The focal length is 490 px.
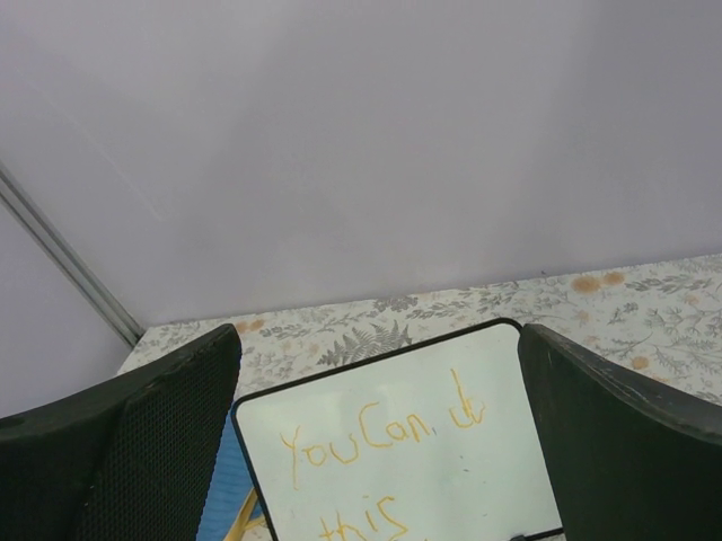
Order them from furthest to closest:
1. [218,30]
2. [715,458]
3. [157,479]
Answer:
[218,30], [157,479], [715,458]

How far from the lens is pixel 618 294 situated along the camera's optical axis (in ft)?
2.228

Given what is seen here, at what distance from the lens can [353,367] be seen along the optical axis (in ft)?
1.532

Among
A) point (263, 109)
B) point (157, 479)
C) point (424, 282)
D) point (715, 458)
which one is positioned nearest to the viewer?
point (715, 458)

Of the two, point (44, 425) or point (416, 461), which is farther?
point (416, 461)

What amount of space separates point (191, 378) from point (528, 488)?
0.422 m

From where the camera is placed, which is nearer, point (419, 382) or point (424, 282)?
point (419, 382)

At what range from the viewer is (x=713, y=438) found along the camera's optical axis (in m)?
0.064

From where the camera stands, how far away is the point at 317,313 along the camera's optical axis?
2.880 ft

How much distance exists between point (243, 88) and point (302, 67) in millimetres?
91

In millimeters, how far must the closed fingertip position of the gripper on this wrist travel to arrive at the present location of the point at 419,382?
322

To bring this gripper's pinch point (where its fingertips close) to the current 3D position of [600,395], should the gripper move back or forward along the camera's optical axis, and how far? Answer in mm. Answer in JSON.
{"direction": "back", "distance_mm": 56}

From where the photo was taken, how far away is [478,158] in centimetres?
66.2

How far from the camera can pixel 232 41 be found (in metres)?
0.623

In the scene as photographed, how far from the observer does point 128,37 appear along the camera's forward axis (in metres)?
0.646

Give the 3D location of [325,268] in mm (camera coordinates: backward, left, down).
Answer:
(-842, 60, -3)

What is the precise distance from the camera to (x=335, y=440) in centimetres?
47.1

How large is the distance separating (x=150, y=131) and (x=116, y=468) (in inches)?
29.16

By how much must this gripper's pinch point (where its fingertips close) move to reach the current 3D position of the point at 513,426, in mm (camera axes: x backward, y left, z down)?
(-293, -135, 125)

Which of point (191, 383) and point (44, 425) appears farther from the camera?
point (191, 383)

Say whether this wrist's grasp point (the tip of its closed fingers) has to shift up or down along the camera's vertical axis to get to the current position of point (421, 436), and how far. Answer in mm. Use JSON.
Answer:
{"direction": "down", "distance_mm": 137}

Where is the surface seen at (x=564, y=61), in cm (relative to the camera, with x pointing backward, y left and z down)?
(-56.4, -24.0, -24.7)

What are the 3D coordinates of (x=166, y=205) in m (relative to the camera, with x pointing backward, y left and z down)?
(-0.818, 0.320, -0.107)

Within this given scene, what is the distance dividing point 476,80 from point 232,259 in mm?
505

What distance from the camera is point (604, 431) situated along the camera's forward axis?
92 millimetres

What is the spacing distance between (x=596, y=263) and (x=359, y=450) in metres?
0.486

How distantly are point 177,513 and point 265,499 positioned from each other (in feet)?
1.382
